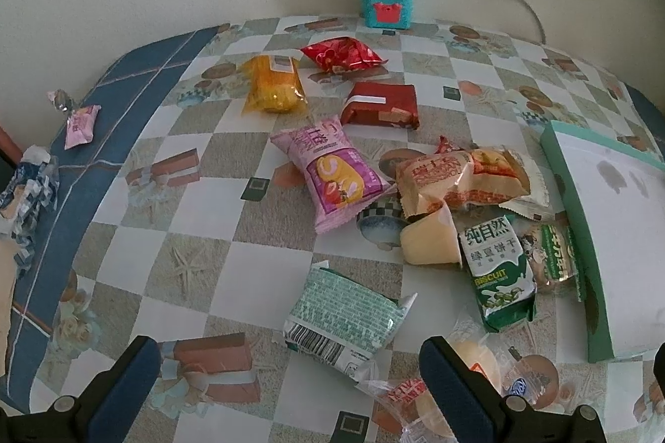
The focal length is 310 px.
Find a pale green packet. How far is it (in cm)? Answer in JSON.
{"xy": [342, 320], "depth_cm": 16.7}
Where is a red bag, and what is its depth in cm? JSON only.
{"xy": [342, 54], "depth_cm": 28.5}
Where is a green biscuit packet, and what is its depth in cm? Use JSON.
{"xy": [496, 270], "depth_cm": 15.6}
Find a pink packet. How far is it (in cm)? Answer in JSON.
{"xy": [332, 171], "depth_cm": 20.2}
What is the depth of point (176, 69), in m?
0.400
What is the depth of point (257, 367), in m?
0.189
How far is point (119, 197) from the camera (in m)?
0.290
